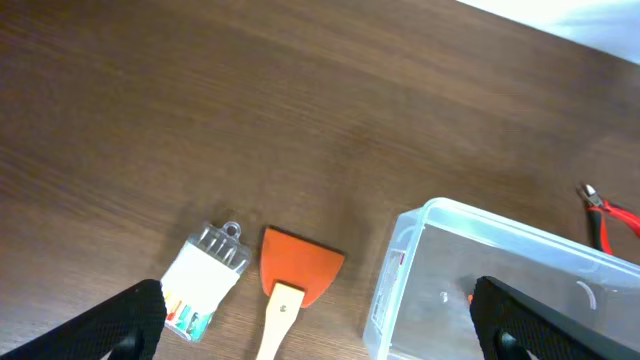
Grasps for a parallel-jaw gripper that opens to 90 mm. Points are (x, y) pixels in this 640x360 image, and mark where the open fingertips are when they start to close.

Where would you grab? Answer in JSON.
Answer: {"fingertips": [[169, 255], [235, 298]]}

